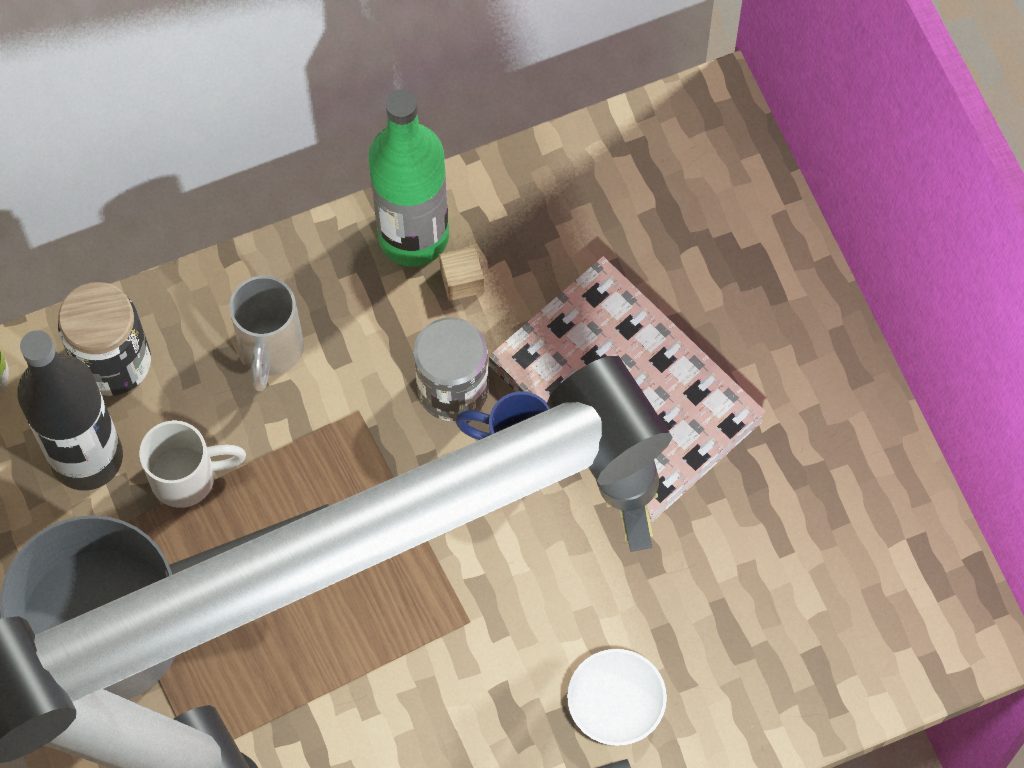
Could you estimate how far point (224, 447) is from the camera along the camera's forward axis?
8.785ft

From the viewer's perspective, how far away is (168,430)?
2694mm

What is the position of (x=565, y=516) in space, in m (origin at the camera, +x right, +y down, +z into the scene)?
(0.055, 0.135, 2.722)

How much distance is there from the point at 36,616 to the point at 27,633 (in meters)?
0.685

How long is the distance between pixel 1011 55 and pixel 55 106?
1477mm

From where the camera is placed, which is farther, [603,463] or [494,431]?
[494,431]

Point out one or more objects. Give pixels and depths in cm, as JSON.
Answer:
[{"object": "can", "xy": [451, 368], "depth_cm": 266.4}]

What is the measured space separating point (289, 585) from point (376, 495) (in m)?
0.110

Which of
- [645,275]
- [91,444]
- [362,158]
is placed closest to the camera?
[91,444]

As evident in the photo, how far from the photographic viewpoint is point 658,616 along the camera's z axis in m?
2.683

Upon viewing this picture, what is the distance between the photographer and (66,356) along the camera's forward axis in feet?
8.425

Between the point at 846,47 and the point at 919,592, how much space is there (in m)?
0.558

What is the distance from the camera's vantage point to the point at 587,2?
114.51 inches

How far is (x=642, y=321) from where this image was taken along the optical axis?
9.090 ft

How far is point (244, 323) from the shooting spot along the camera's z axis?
9.103 feet

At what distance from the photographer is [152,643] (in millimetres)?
2037

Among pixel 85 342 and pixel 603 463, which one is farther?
pixel 85 342

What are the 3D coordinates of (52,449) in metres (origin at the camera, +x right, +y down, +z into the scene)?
(-0.453, 0.065, 2.627)
